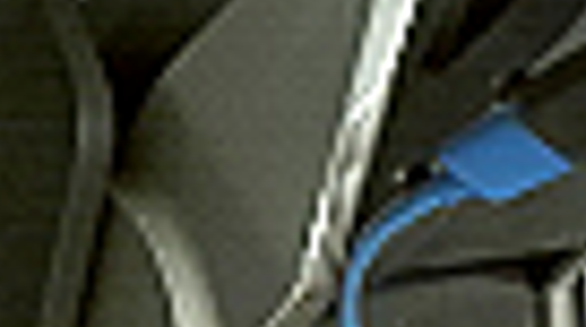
closer to camera (the spot at pixel 81,55 vs the spot at pixel 478,253): the spot at pixel 81,55
range the spot at pixel 254,159 to the spot at pixel 478,253: 10.1 centimeters
the spot at pixel 193,185 distance from viewpoint: 19.8 centimeters
